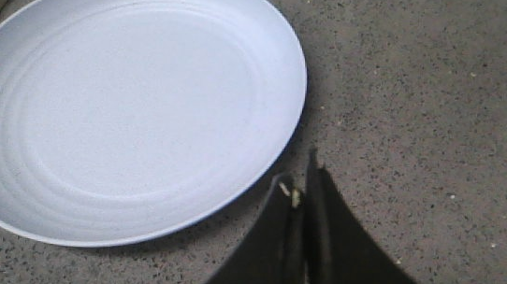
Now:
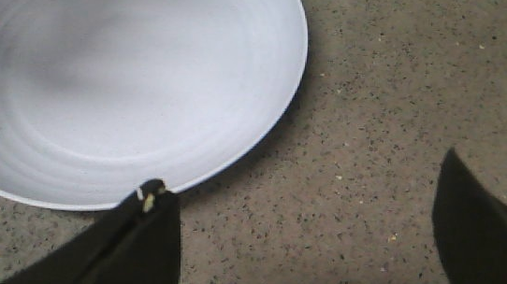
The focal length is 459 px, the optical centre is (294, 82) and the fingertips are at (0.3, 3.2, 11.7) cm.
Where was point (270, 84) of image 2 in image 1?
[273, 119]
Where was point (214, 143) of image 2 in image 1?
[222, 177]
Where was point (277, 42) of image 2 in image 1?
[278, 79]
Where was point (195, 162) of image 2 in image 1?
[203, 196]
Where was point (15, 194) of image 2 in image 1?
[35, 234]
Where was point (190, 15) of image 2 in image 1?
[195, 58]
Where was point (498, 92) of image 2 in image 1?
[491, 117]
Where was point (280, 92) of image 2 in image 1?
[282, 126]
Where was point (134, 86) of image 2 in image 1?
[144, 127]
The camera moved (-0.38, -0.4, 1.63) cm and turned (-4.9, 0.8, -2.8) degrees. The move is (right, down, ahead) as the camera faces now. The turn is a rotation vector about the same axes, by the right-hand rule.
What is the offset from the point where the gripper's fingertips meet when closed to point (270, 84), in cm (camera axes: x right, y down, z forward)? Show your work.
Same point in image 1: (273, 119)
Lens distortion: small
With the camera's turn undone = (273, 119) rotated by (4.9, -0.8, 2.8) degrees = (266, 78)
Parallax in y = 78 - 84 = -6 px, too small to triangulate
Estimated depth ≈ 28.9 cm
Right of the camera = (x - centre x) · depth / focal length = (270 - 294) · 28.9 / 459 = -1.5 cm
Down from the camera = (y - centre y) · depth / focal length = (84 - 82) · 28.9 / 459 = 0.1 cm
Offset = (right, down, depth) - fingertips = (-1.5, 0.1, 28.9) - (0.3, 3.2, 11.7) = (-1.8, -3.1, 17.2) cm
Between the fingers? no
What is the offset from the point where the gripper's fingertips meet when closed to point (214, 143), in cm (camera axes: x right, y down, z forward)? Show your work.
Same point in image 1: (222, 177)
Lens distortion: small
With the camera's turn undone = (222, 177) rotated by (4.9, -0.8, 2.8) degrees = (213, 133)
Parallax in y = 133 - 143 = -10 px
Pixels from centre = 133 - 82 = 51 px
Depth = (focal length · move down - pixels from centre · move ahead) / parallax = (459 · (-0.4) - 51 · 1.63) / (-10) = (-183.6 - 83.13) / (-10) = -266.73 / (-10) = 26.7 cm
Right of the camera = (x - centre x) · depth / focal length = (214 - 294) · 26.7 / 459 = -4.7 cm
Down from the camera = (y - centre y) · depth / focal length = (143 - 82) · 26.7 / 459 = 3.5 cm
Offset = (right, down, depth) - fingertips = (-4.7, 3.5, 26.7) - (0.3, 3.2, 11.7) = (-5.0, 0.3, 15.0) cm
Between the fingers? no
